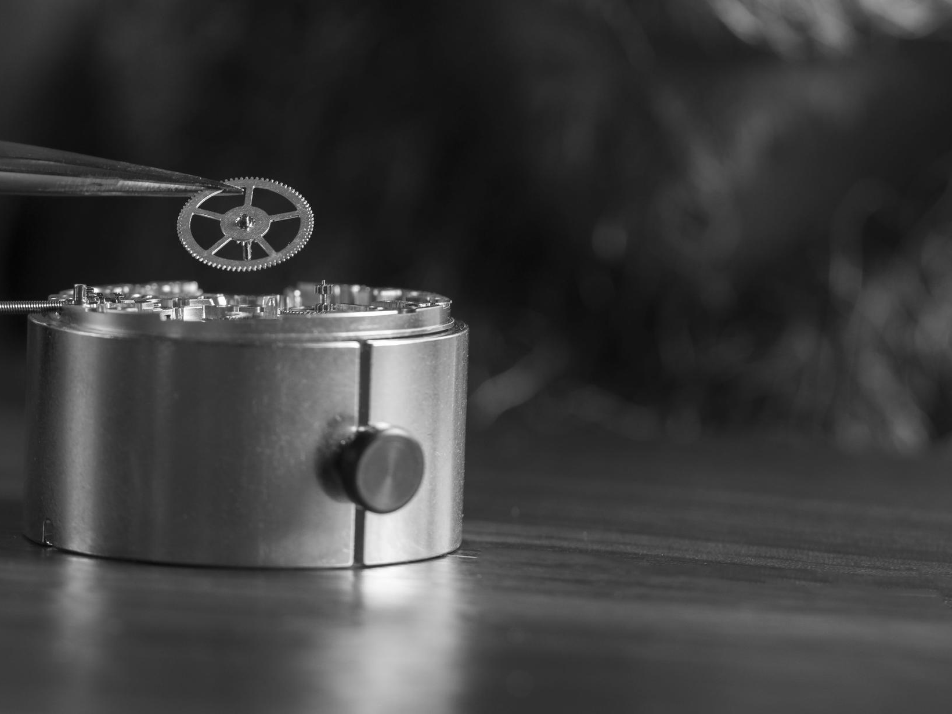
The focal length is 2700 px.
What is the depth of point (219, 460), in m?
0.23
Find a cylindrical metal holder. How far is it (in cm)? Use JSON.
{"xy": [249, 425], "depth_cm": 23.0}
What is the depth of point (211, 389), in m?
0.23
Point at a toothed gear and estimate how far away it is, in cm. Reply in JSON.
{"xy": [245, 224], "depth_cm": 25.3}
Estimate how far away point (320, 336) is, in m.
0.23
